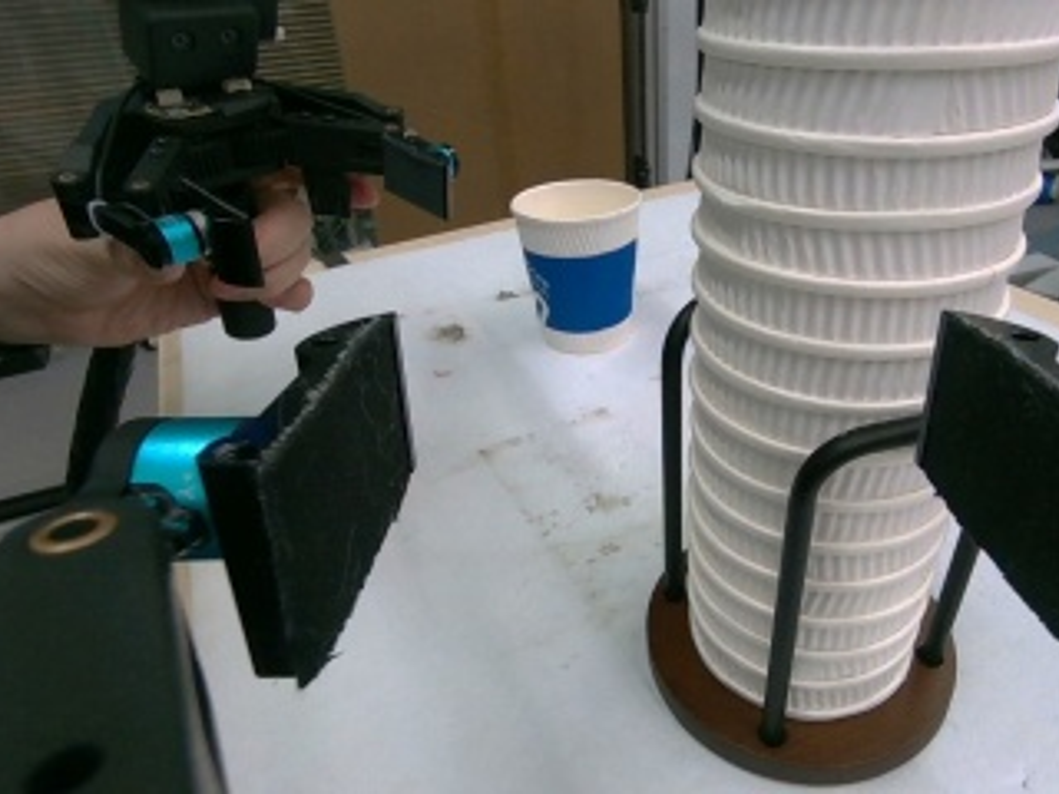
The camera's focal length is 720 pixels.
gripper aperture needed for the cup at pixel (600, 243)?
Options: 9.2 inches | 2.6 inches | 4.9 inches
2.6 inches

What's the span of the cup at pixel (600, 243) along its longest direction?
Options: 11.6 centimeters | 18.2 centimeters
11.6 centimeters

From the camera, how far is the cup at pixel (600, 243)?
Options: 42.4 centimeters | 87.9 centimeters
42.4 centimeters

